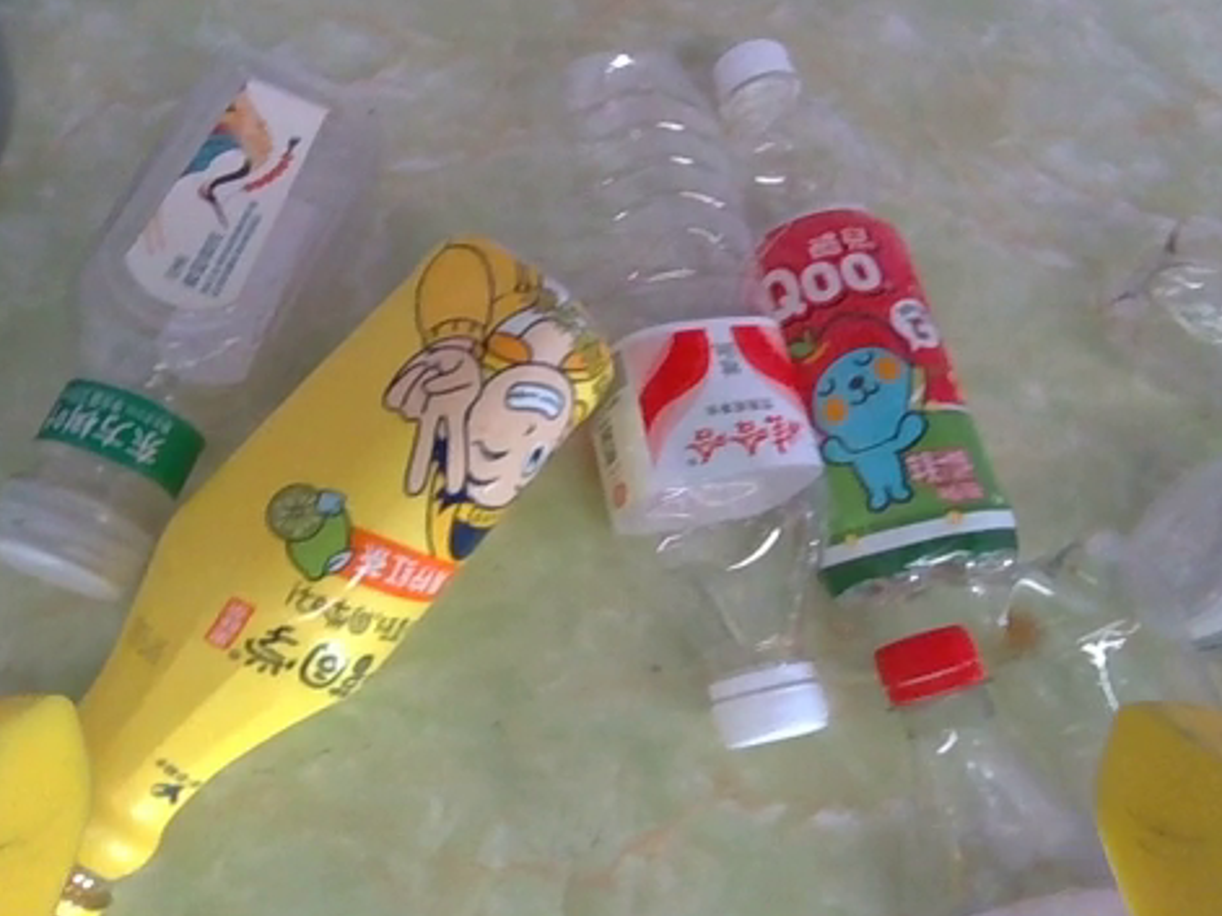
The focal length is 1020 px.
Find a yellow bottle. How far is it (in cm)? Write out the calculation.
Location: (310, 551)
Edge pixels: (177, 516), (356, 689)
Apparent size = √((356 - 177)² + (689 - 516)²) = 249 px
True size ≈ 6.4 cm
Distance = focal length × true size / apparent size = 1020 × 6.4 / 249 = 26.2 cm
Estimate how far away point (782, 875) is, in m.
0.306
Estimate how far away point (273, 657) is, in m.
0.243
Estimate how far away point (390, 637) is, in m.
0.263
